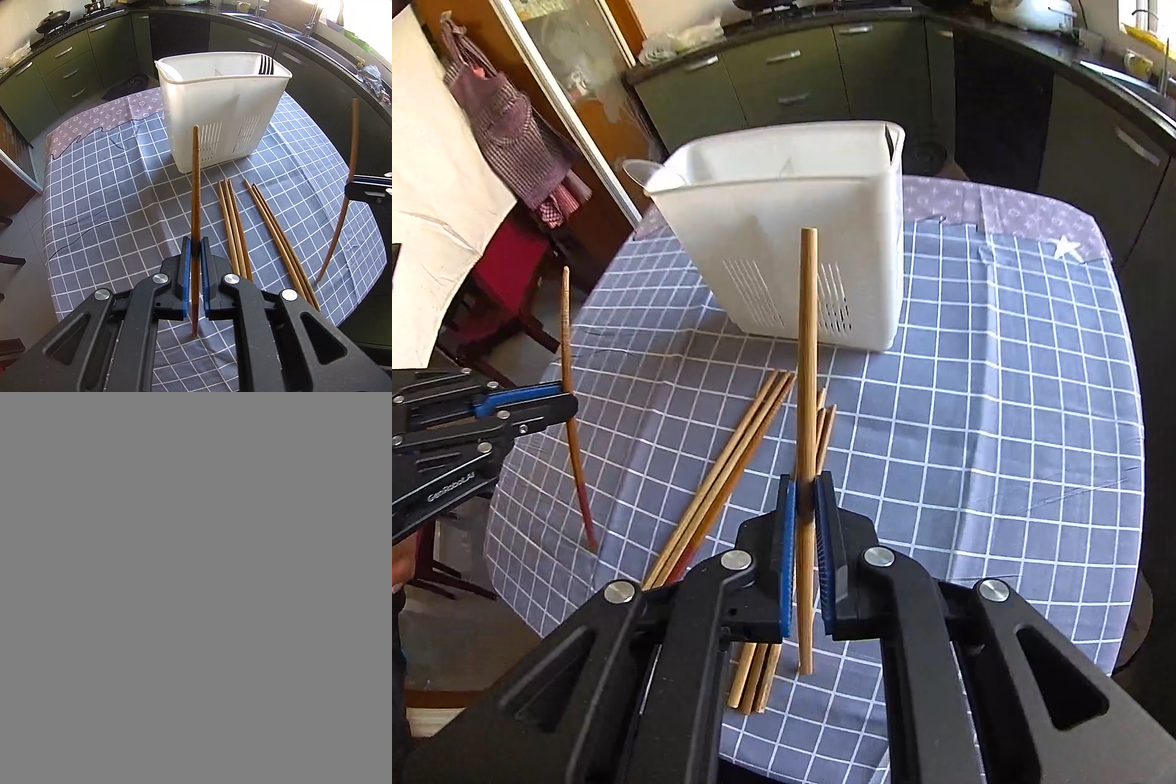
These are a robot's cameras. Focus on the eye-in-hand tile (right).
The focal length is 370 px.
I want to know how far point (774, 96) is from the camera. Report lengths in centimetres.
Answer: Roughly 126.2 centimetres from the viewpoint.
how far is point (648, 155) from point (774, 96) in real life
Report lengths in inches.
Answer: Somewhere around 24.0 inches.
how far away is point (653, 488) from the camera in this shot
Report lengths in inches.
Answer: Point (653, 488) sits about 10.9 inches away.
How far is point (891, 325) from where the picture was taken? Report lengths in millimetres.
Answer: Somewhere near 246 millimetres.
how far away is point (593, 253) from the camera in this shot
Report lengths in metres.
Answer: Somewhere near 1.358 metres.
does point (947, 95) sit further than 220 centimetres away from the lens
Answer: Nope
